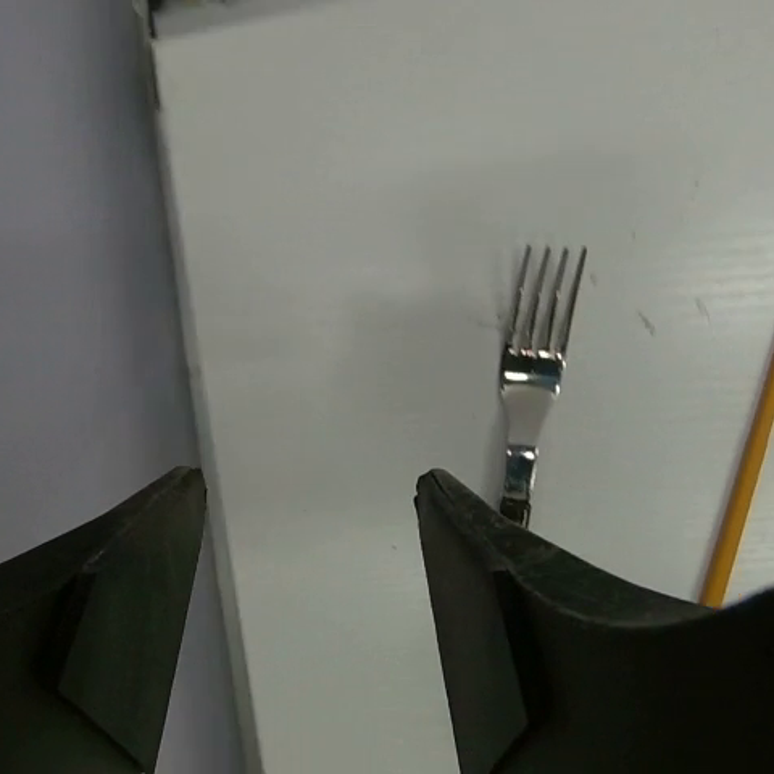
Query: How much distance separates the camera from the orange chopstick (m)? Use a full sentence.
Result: The orange chopstick lies at roughly 0.246 m from the camera.
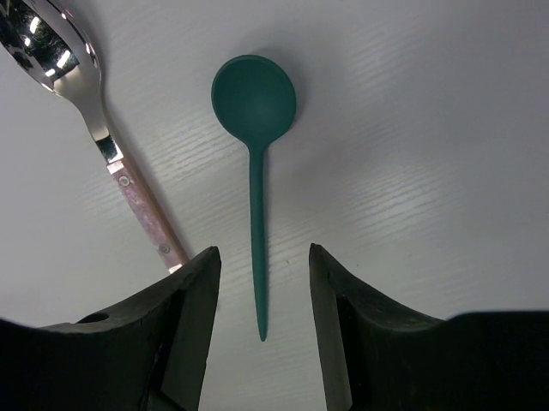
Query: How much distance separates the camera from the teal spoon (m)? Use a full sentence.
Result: The teal spoon lies at roughly 0.156 m from the camera.
